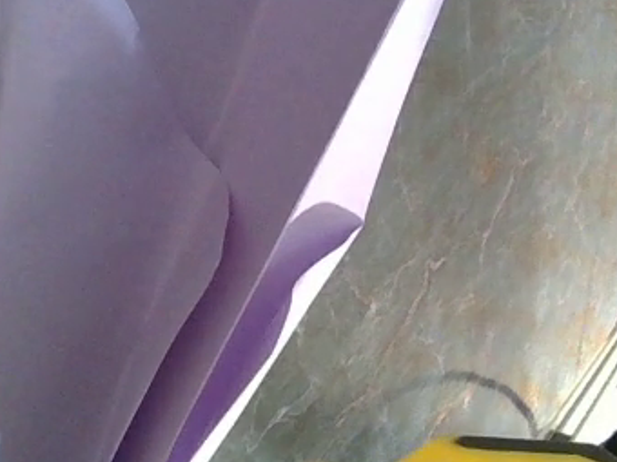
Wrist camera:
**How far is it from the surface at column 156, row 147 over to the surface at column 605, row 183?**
37 cm

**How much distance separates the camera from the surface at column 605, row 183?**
43 cm

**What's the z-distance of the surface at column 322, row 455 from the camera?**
19 cm

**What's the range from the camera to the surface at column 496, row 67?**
24 cm

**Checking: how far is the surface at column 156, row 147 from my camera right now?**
11 cm

